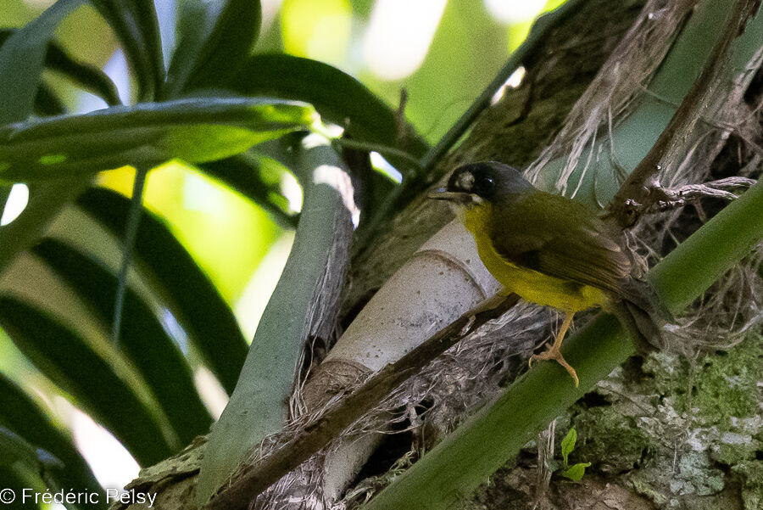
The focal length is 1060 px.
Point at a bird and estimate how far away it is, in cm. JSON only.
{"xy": [552, 251], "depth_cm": 41.8}
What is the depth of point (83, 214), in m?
0.562
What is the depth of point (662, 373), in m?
0.458
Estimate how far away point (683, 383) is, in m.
0.457
